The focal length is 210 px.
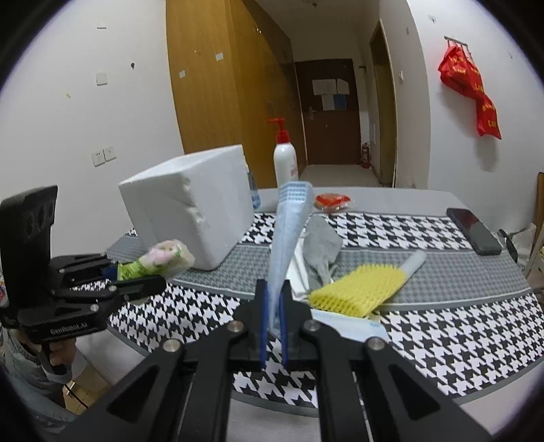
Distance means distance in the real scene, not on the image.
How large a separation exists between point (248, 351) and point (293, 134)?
310.0 cm

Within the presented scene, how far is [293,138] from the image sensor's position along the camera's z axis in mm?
2846

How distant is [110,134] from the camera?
88.7cm

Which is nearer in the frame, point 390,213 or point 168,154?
point 390,213

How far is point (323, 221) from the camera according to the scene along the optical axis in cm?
30.3

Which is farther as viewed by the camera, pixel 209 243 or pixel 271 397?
pixel 209 243

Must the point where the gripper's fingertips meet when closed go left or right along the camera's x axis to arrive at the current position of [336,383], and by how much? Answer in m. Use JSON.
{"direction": "right", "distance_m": 0.018}

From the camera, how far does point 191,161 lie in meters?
0.398

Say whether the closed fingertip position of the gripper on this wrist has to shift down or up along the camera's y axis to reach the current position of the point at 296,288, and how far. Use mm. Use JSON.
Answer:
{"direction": "down", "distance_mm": 34}

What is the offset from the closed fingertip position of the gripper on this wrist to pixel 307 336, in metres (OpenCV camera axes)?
(0.013, 0.005, -0.054)

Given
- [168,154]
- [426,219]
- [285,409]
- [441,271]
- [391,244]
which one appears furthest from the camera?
[168,154]

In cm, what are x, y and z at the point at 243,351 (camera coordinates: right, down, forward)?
(-1.1, 4.6, 7.0)

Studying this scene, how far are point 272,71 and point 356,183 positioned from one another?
6.003 feet

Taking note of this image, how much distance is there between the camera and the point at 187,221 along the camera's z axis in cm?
26.9

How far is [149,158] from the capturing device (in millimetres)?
1232

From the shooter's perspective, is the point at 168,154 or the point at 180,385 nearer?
the point at 180,385

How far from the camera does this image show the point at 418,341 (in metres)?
0.154

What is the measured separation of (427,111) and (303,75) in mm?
2924

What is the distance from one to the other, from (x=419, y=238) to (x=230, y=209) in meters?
0.333

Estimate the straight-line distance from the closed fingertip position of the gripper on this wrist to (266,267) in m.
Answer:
0.177

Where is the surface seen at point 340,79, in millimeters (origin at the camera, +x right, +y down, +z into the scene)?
(1187, -2648, 2763)

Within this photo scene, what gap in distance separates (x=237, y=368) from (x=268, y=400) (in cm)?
12.0

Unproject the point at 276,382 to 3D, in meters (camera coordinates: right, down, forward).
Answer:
(0.004, 0.139, 0.155)

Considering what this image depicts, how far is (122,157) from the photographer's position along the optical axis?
1.018m

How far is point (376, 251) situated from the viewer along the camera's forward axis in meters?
0.293

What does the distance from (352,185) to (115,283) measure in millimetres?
2878

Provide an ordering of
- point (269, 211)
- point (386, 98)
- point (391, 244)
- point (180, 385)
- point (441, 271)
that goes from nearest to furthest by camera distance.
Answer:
point (180, 385) → point (441, 271) → point (391, 244) → point (269, 211) → point (386, 98)
